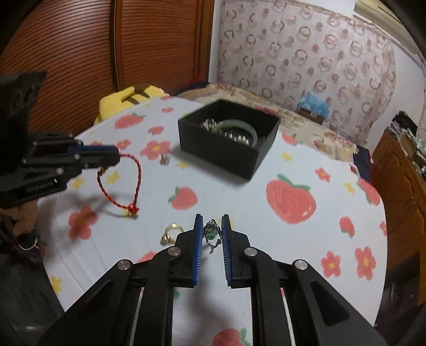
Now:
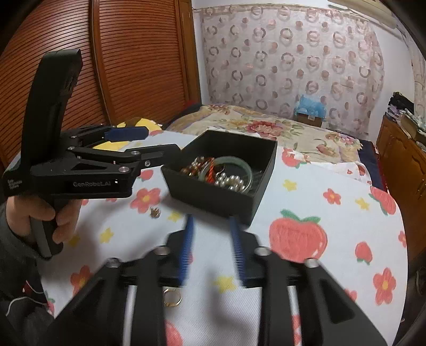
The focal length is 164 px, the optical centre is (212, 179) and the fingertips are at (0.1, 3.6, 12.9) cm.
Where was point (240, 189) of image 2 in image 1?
[247, 145]
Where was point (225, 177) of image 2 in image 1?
[233, 136]
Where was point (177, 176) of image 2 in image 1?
[193, 127]
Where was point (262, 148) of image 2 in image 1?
[267, 121]
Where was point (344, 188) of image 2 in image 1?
[334, 171]
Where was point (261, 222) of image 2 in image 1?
[259, 179]
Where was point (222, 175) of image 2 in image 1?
[230, 134]
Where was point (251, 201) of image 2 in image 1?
[256, 154]
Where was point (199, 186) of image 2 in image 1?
[211, 137]
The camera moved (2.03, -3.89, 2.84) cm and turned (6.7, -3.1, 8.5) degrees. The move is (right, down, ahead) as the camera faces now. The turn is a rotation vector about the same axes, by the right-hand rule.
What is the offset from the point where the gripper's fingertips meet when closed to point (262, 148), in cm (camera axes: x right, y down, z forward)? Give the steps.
Same point in image 1: (267, 121)
Lens distortion: too large to triangulate
Depth ≈ 25.3 cm
Right of the camera ≈ 8.2 cm
Down from the camera ≈ -5.0 cm
From the fingertips = (right, down, depth) − fingertips = (8.2, -5.0, 25.3) − (0.1, 3.6, 12.9) = (8.1, -8.6, 12.4) cm
Would the fingertips close on that exact spot? no
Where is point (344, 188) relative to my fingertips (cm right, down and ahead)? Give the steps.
Same point in image 1: (334, 171)
Lens distortion: too large to triangulate
Depth ≈ 21.9 cm
Right of the camera ≈ 23.3 cm
Down from the camera ≈ 1.6 cm
From the fingertips = (right, down, depth) − fingertips = (23.3, 1.6, 21.9) − (0.1, 3.6, 12.9) = (23.2, -2.0, 9.0) cm
Would the fingertips close on that exact spot? no
